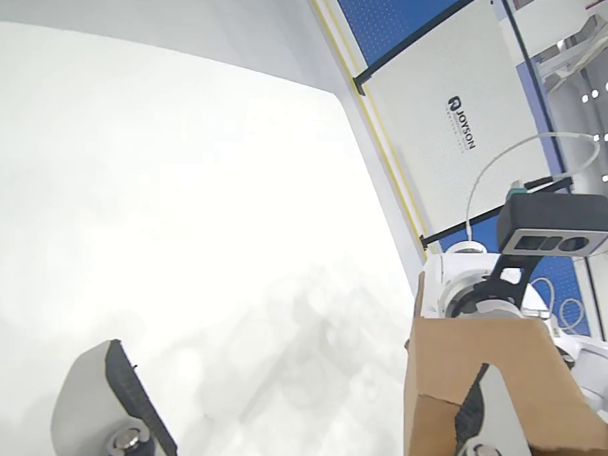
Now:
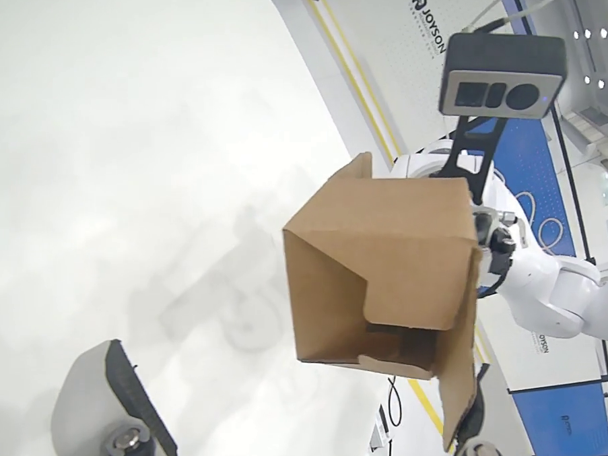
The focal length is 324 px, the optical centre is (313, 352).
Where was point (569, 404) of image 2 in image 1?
out of view
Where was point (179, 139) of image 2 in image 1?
[263, 208]
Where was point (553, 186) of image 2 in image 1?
[570, 273]
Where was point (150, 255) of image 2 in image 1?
[232, 298]
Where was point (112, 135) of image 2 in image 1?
[217, 200]
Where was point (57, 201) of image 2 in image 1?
[173, 247]
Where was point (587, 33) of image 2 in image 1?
[607, 136]
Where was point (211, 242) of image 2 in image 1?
[278, 294]
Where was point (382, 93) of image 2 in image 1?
[413, 178]
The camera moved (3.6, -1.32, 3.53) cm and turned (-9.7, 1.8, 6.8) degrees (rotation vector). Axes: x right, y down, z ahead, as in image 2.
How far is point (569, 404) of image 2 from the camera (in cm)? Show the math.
Match in image 1: out of view, so can't triangulate
Estimated depth ≈ 340.6 cm
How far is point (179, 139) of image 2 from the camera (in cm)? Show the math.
Match in image 1: (263, 208)
Lens distortion: too large to triangulate
Estimated depth ≈ 29.3 cm
